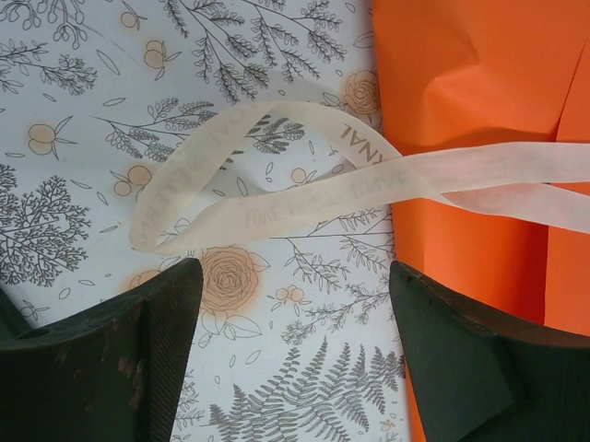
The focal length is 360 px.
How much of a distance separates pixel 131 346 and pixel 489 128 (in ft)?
0.681

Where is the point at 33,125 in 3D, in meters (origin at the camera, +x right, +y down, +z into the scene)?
(-0.125, -0.047, 0.174)

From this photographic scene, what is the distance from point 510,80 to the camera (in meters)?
0.191

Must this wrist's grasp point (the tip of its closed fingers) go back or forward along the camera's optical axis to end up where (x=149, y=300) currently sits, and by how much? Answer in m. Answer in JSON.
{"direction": "back", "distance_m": 0.051}

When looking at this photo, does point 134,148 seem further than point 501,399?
Yes

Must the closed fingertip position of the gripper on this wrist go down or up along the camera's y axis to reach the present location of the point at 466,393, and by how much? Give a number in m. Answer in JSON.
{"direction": "down", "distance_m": 0.020}

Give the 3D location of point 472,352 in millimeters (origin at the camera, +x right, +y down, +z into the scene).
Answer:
(39, 29, 78)

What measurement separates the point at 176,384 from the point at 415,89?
0.603 feet

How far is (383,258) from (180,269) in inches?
6.24

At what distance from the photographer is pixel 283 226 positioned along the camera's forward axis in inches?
8.75

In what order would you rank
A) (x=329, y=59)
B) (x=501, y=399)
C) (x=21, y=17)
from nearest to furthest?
(x=501, y=399)
(x=21, y=17)
(x=329, y=59)

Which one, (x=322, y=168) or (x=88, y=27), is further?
(x=322, y=168)

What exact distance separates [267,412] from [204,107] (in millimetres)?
203

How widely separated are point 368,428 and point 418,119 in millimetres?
233

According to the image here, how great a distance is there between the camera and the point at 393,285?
0.143 meters

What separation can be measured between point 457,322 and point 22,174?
0.200 meters

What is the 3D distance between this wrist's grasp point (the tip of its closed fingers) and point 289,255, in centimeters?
8.0

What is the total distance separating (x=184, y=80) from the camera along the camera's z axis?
190 mm

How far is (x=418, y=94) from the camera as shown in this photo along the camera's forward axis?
0.198m

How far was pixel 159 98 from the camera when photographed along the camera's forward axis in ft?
0.617

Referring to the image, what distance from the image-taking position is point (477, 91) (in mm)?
193

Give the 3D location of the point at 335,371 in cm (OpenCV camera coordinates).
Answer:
(3.1, 10.8, 25.8)

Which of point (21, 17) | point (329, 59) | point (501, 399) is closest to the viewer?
point (501, 399)

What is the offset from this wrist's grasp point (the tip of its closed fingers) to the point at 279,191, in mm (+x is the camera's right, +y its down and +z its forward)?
(-8, -37, 69)

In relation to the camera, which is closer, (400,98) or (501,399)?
(501,399)

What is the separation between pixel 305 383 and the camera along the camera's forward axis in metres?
0.253

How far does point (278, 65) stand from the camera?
0.203 meters
